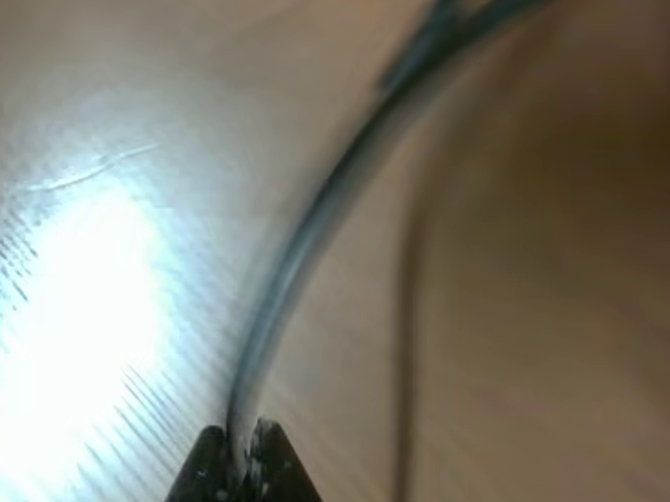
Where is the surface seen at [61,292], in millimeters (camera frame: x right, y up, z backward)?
(-87, -13, -177)

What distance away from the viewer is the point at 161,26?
0.160m

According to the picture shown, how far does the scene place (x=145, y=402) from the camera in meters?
0.184

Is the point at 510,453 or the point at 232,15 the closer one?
the point at 232,15

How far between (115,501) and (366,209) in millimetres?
131

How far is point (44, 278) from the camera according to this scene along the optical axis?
17.6 centimetres

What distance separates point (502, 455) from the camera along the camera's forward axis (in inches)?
7.34

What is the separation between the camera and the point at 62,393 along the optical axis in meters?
0.184

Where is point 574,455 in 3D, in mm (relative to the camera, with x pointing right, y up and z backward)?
(69, -60, -186)

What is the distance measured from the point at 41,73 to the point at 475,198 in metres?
0.128

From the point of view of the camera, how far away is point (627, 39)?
0.161 m

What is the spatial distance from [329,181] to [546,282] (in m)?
0.066

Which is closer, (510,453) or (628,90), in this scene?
(628,90)

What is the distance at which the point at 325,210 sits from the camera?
0.171 m

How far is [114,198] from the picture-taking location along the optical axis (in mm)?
170

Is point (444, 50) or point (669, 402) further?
point (669, 402)

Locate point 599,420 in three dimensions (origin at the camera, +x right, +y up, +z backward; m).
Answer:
(0.075, -0.049, -0.184)

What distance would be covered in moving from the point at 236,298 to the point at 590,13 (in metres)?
0.118

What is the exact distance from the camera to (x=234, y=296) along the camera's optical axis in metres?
0.176

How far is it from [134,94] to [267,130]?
0.040m

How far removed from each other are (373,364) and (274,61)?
9.1 cm
